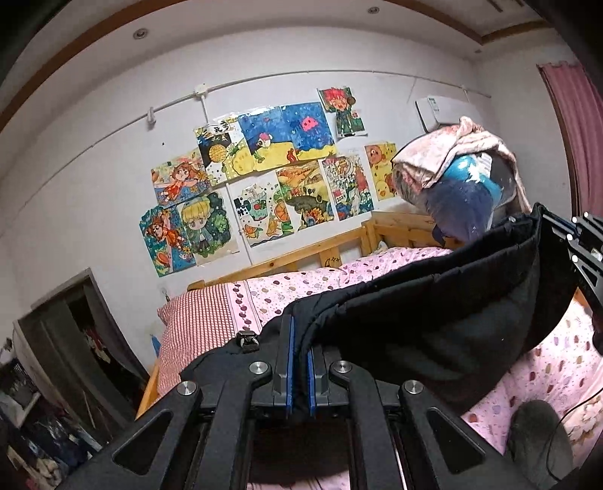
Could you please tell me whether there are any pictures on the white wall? Yes, there are several pictures on the white wall.
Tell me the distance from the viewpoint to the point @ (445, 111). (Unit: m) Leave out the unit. 1.200
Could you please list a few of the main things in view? Bed, colourful pictures, black fabric item, pink curtain, gripper
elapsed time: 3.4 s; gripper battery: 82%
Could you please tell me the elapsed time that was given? The elapsed time given is 3.4 s.
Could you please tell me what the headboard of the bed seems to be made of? It appears to be made of wood.
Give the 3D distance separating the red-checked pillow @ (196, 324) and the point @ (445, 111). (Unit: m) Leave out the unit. 1.975
